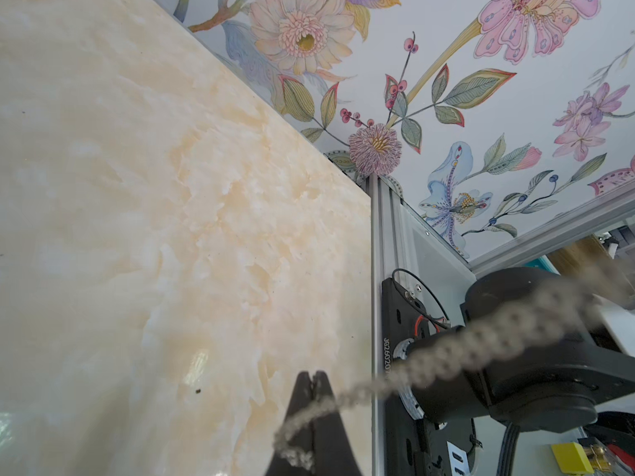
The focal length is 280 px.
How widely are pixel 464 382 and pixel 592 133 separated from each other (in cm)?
42.3

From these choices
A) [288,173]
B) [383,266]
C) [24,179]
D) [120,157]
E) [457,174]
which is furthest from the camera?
[457,174]

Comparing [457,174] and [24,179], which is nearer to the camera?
[24,179]

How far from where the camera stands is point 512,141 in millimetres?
427

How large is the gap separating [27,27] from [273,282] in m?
0.238

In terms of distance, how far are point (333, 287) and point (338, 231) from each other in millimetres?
73

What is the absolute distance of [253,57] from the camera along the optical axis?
0.399 metres

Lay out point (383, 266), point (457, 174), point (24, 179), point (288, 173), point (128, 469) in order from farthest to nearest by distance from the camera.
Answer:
point (457, 174)
point (383, 266)
point (288, 173)
point (24, 179)
point (128, 469)

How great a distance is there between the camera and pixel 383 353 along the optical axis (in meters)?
0.272

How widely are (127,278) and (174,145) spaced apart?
11.2 centimetres

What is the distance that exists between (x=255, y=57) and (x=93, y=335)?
0.392m

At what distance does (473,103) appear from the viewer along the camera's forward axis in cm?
40.0

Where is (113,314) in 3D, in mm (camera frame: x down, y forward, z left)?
(36, 143, 104)

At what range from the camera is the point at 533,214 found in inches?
19.75

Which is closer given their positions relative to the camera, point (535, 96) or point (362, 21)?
point (362, 21)

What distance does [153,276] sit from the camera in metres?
0.165

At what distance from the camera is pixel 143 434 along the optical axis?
13.0 cm

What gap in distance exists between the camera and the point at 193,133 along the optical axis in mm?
243

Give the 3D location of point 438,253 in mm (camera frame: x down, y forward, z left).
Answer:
(25, 493, -209)

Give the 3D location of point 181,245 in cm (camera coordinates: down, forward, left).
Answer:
(0.4, 18.6, 9.0)

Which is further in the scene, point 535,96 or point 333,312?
point 535,96

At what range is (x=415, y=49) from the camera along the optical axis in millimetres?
368

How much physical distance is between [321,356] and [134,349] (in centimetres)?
12.7
